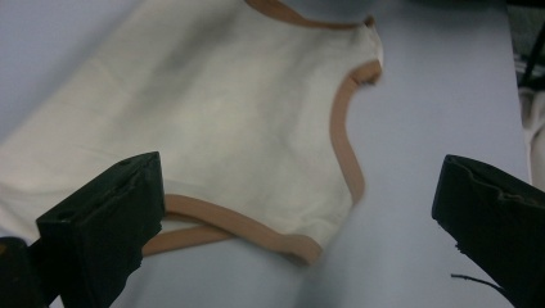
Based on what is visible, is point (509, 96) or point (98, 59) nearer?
point (509, 96)

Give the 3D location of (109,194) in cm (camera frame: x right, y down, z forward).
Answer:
(-3.9, 1.0, 6.6)

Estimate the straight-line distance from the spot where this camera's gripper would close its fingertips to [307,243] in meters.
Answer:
0.06

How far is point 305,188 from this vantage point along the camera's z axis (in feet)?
0.57

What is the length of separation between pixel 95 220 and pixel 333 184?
0.456 feet

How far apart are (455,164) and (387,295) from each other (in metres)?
0.10

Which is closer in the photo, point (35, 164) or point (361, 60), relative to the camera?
point (35, 164)

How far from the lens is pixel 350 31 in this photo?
25.3 centimetres

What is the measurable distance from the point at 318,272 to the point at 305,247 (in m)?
0.01

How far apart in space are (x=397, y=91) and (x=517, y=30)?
0.16 meters

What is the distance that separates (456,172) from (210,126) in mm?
158

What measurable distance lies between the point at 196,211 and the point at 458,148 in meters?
0.18

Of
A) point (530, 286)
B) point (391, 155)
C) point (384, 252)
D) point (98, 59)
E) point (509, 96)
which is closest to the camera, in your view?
point (530, 286)

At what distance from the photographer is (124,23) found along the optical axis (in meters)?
0.27

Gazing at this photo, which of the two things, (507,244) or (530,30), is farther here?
(530,30)

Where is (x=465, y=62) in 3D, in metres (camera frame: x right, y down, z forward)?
(0.162, -0.077, 0.231)

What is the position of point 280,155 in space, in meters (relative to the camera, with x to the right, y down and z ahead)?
(0.005, 0.001, 0.187)

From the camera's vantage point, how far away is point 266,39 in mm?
249

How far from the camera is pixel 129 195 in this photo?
0.07 metres

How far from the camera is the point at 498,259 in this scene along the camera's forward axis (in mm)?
69

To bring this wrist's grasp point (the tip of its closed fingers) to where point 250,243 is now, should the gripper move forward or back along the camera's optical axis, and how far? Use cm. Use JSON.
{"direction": "forward", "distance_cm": 4.4}

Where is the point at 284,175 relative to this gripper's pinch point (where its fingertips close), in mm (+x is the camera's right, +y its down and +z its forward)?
(-2, 6, 66)

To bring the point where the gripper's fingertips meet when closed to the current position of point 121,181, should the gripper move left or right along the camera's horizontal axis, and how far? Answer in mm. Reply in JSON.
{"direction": "left", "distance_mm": 48}

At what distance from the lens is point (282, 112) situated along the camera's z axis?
8.10 inches

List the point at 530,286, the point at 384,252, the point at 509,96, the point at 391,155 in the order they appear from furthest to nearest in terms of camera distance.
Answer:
the point at 509,96 > the point at 391,155 > the point at 384,252 > the point at 530,286

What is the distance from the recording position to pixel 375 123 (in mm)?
199

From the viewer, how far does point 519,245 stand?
2.50 inches
